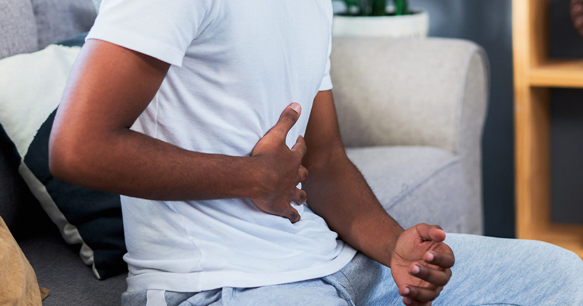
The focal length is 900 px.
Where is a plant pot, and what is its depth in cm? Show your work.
Location: (383, 25)
Endpoints: (332, 27), (428, 24)
Span in pixels = sqrt((428 - 332)**2 + (27 - 24)**2) = 96 px
Physical span ~ 18.0 cm
Distance from the camera = focal length * physical span / span in pixels = 900 * 18.0 / 96 = 168.8 cm
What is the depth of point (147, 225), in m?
0.843
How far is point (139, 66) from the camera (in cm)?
73.7
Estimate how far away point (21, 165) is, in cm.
104.0
